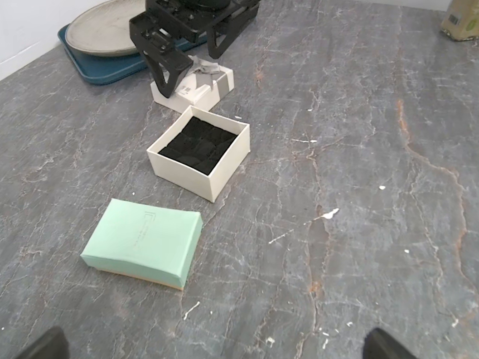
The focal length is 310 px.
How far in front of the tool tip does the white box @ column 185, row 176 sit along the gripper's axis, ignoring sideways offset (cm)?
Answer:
Projected onto the approach axis, the distance from the fingertips to the white box @ column 185, row 176 comes to 18.7 cm.
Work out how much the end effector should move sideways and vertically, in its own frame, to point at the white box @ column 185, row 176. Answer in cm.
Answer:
The sideways and vertical offset from the gripper's axis to the white box @ column 185, row 176 is 3.0 cm left and 5.0 cm down.
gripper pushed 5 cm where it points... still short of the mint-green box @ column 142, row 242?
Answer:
Yes
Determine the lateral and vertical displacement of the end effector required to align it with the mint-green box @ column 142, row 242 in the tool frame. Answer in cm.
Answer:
In the gripper's own frame, pointing the fingers straight at the mint-green box @ column 142, row 242 calls for a shift of 5.6 cm left and 6.5 cm down.
